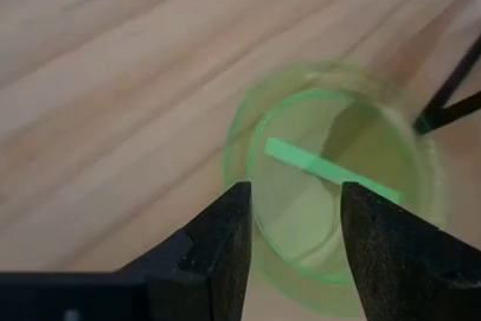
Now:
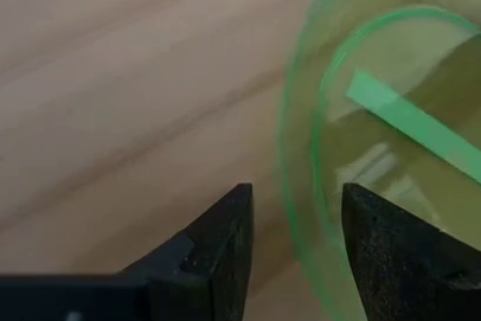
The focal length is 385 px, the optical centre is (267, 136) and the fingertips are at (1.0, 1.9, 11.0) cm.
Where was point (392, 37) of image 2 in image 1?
[293, 112]
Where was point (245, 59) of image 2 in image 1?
[201, 144]
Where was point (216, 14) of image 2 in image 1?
[182, 121]
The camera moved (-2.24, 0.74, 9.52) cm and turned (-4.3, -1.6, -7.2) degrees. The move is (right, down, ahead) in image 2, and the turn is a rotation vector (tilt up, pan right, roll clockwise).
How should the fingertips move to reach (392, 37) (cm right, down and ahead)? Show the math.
In image 1: (293, 112)
Lens distortion: small
Without the rotation = (293, 112) rotated by (4.3, 1.6, 7.2) degrees = (309, 87)
Shift in x = 309 − 392 = -83 px
Pixels from centre = 309 − 267 = 42 px
Depth = (focal length × move right − pixels from centre × move ahead) / shift = (385 × (-2.24) − 42 × 9.52) / (-83) = (-862.4 − 399.84) / (-83) = -1262.24 / (-83) = 15.2 cm
Right of the camera = (x − centre x) × depth / focal length = (392 − 267) × 15.2 / 385 = 4.9 cm
Down from the camera = (y − centre y) × depth / focal length = (37 − 136) × 15.2 / 385 = -3.9 cm
Offset = (right, down, depth) − fingertips = (4.9, -3.9, 15.2) − (1.0, 1.9, 11.0) = (3.9, -5.8, 4.2) cm
Between the fingers? no
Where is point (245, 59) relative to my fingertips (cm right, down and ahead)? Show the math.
In image 1: (201, 144)
Lens distortion: small
Without the rotation = (201, 144) rotated by (4.3, 1.6, 7.2) degrees = (213, 108)
Shift in y = 108 − 59 = 49 px
Pixels from centre = 108 − 136 = -28 px
Depth = (focal length × move down − pixels from centre × move ahead) / shift = (385 × 0.74 − (-28) × 9.52) / 49 = (284.9 − (-266.56)) / 49 = 551.46 / 49 = 11.3 cm
Right of the camera = (x − centre x) × depth / focal length = (245 − 267) × 11.3 / 385 = -0.6 cm
Down from the camera = (y − centre y) × depth / focal length = (59 − 136) × 11.3 / 385 = -2.3 cm
Offset = (right, down, depth) − fingertips = (-0.6, -2.3, 11.3) − (1.0, 1.9, 11.0) = (-1.6, -4.2, 0.3) cm
Between the fingers? no
